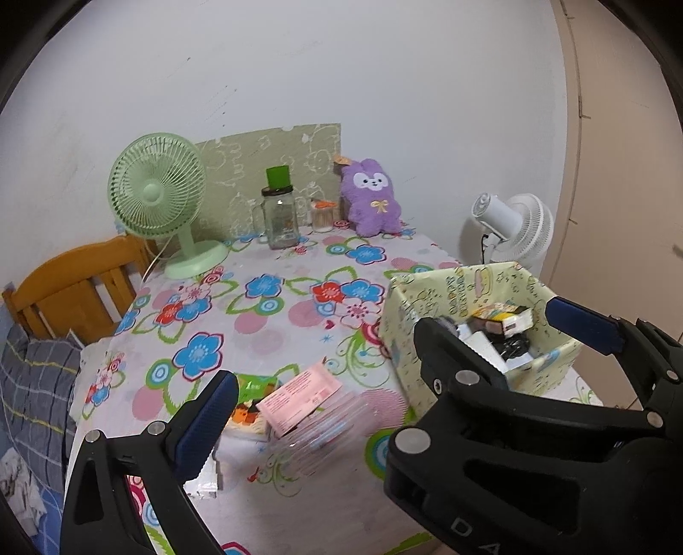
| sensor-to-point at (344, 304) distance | 15.9in |
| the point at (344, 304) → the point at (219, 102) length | 23.0in |
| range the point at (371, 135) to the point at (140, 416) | 30.7in |
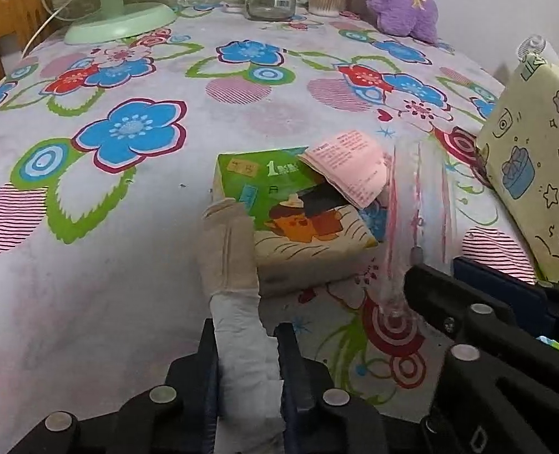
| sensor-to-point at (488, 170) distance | 8.4in |
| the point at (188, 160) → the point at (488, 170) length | 8.2in |
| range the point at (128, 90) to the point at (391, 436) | 11.8in |
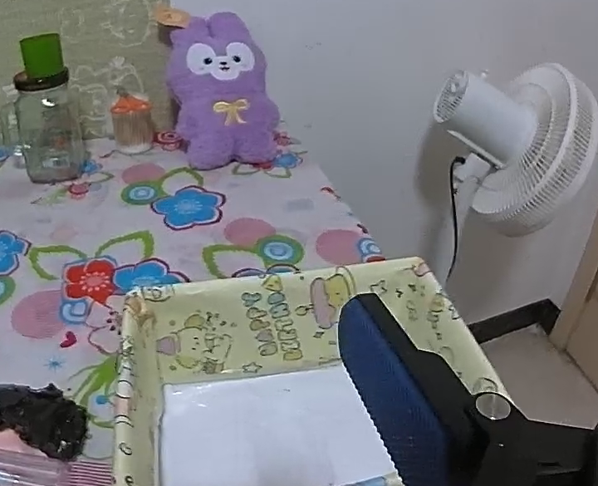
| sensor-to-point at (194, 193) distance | 23.3in |
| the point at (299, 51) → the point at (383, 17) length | 6.2in |
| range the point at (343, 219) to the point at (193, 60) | 11.3in |
